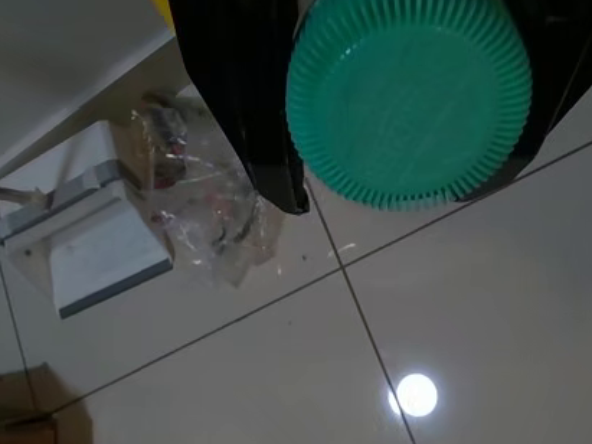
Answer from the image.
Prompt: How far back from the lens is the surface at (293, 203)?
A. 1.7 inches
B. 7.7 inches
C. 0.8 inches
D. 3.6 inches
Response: D

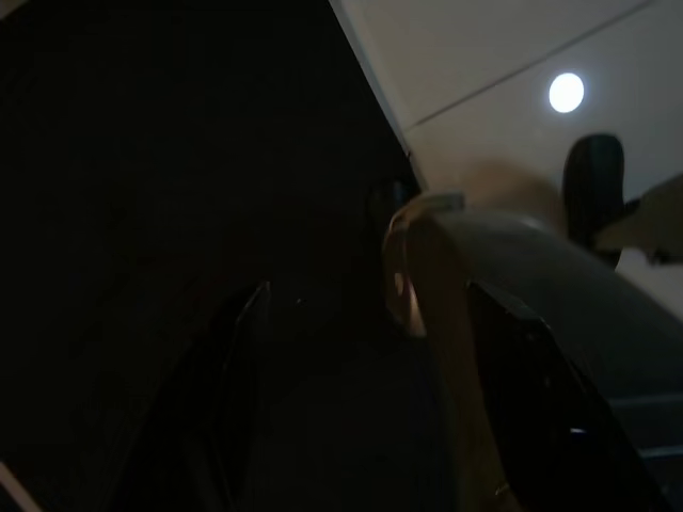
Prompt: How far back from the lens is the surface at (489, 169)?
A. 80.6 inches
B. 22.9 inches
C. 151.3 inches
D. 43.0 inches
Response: B

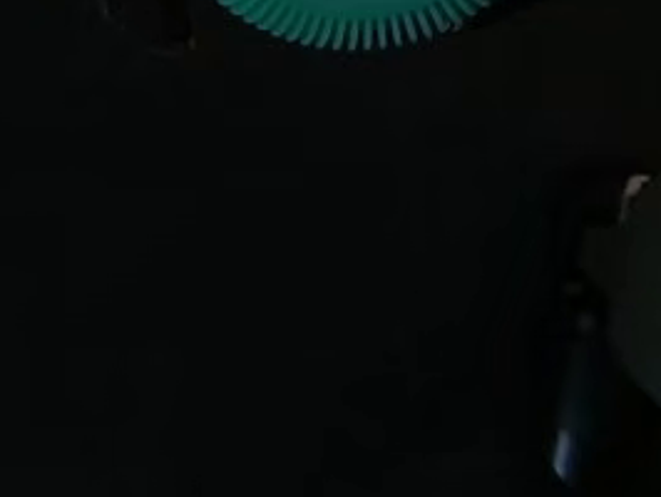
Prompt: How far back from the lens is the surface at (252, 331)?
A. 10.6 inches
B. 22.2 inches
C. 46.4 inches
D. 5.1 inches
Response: B

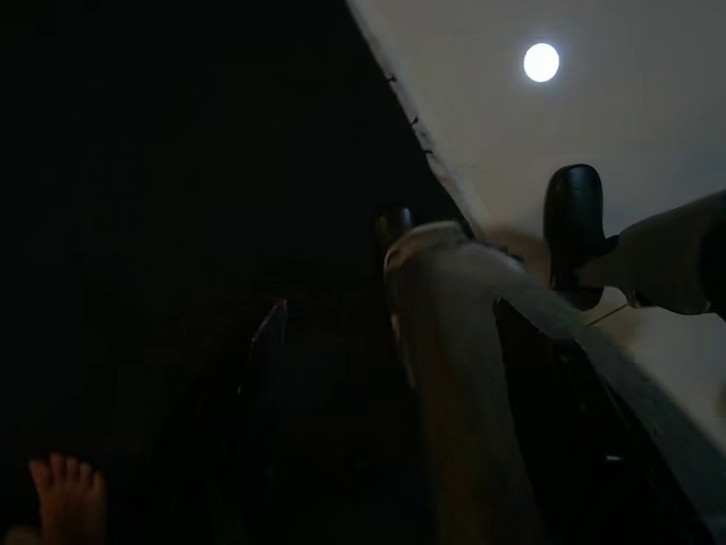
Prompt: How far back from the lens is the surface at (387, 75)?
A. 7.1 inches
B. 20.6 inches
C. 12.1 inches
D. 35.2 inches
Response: B

